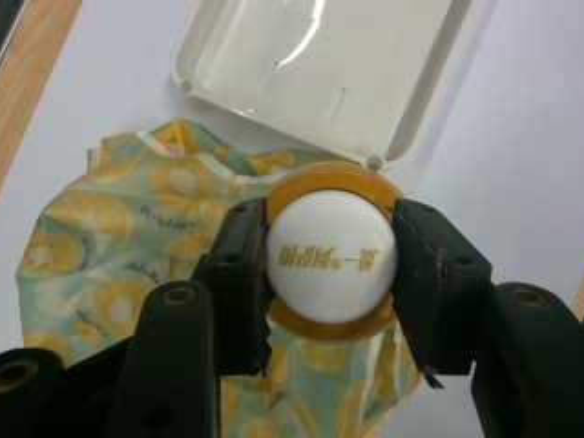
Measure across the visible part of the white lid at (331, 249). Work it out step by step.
True span ≈ 3.2 cm
Opposite edges: (331, 190), (331, 322)
Span in pixels = 322 − 190 = 132 px
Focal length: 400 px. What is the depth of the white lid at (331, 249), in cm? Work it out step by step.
Distance = focal length × true span ÷ span in pixels = 400 × 3.2 ÷ 132 = 9.7 cm
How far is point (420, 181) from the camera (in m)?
0.328
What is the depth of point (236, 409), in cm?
26.3
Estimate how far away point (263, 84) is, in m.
0.348
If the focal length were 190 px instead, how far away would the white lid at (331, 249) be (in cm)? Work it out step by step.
Distance = focal length × true span ÷ span in pixels = 190 × 3.2 ÷ 132 = 4.6 cm
